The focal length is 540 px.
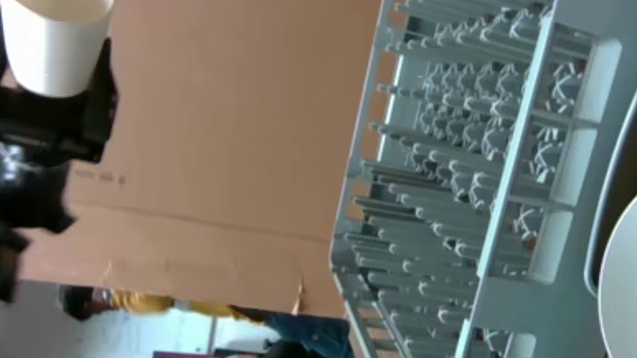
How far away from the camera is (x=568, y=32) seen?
299 millimetres

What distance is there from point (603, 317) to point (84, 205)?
0.843 metres

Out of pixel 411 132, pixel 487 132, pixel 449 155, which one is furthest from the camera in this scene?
pixel 411 132

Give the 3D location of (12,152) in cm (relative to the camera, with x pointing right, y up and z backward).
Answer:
(-25.0, 2.1, -47.6)

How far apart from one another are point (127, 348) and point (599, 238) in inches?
132.76

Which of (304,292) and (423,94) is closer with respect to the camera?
(423,94)

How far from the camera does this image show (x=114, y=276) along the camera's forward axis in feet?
3.094

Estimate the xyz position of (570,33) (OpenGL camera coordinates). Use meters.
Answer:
(0.146, 0.085, -0.300)

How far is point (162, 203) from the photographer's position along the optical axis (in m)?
0.932

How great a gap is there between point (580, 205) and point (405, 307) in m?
0.293

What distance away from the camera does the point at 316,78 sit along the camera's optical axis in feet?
3.021

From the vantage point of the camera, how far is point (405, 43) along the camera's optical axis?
0.735m

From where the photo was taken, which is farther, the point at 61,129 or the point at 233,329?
the point at 233,329

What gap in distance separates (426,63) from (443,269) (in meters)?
0.325

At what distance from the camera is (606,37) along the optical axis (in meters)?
0.296

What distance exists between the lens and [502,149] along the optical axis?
49.3cm

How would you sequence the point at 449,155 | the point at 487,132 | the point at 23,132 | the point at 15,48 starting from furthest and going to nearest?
the point at 449,155 → the point at 487,132 → the point at 23,132 → the point at 15,48

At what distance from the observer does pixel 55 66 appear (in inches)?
16.40

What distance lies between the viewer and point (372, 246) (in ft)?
2.405

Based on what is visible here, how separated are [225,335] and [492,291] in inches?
123.90

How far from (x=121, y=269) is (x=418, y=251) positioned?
0.566m

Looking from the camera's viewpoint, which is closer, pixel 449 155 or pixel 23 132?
pixel 23 132

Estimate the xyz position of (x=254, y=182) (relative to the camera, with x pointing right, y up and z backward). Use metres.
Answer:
(-0.105, -0.007, -0.937)
